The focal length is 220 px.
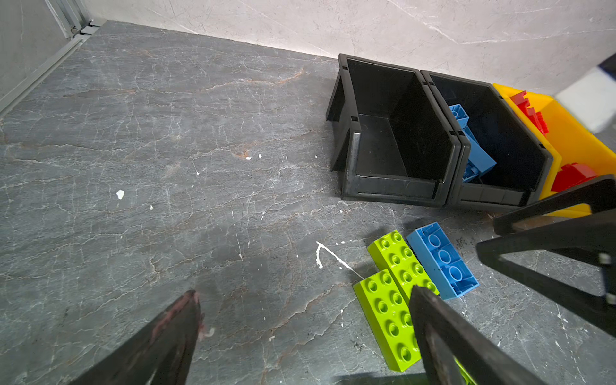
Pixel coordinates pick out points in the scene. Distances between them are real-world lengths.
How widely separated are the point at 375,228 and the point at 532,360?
174 mm

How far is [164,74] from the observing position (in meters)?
0.325

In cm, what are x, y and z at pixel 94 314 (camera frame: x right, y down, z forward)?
(-16.0, 9.3, 16.2)

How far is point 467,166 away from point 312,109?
23.0 cm

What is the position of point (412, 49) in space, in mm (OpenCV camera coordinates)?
(233, -274, 477)

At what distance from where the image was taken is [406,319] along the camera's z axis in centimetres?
18.0

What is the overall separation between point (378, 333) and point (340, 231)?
9.1 centimetres

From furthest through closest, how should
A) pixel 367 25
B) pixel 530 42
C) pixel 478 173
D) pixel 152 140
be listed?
pixel 530 42
pixel 367 25
pixel 478 173
pixel 152 140

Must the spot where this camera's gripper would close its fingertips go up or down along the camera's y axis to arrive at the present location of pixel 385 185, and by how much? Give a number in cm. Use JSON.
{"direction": "up", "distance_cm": 4.8}

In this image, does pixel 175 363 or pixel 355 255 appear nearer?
pixel 175 363

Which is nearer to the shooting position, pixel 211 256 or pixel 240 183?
pixel 211 256

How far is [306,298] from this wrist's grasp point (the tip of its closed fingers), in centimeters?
10.9

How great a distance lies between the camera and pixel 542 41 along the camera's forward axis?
18.86 inches

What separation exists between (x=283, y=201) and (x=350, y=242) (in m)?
0.084

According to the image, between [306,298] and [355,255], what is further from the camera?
[355,255]

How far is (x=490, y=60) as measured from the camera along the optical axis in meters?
0.506

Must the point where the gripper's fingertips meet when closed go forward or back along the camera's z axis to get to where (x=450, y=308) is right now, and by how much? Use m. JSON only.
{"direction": "back", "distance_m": 0.021}

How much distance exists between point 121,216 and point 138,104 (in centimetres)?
15.6

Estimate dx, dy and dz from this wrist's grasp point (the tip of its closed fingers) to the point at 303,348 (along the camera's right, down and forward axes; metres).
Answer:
(-0.003, 0.074, 0.079)

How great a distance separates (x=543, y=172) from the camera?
0.248 metres

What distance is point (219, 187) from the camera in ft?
0.782

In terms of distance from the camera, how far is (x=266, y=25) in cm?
42.6

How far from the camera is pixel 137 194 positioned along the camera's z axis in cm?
21.8

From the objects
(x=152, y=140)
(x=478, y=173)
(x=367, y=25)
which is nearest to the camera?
(x=152, y=140)

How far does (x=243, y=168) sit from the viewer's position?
258 millimetres

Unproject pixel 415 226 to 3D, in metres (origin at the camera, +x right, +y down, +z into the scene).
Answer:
(0.129, 0.048, 0.257)

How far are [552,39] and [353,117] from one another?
61.1cm
